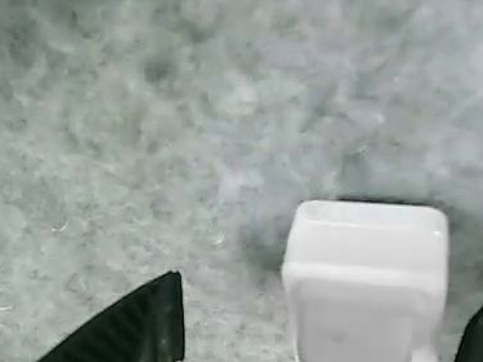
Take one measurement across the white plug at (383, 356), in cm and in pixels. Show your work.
Actual size: about 2.8 cm
Edge pixels: (296, 353), (436, 358)
Apparent size = sqrt((436 - 296)^2 + (358 - 353)^2) = 140 px
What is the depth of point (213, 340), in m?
0.161
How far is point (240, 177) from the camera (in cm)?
12.1
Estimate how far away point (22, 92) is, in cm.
12.1
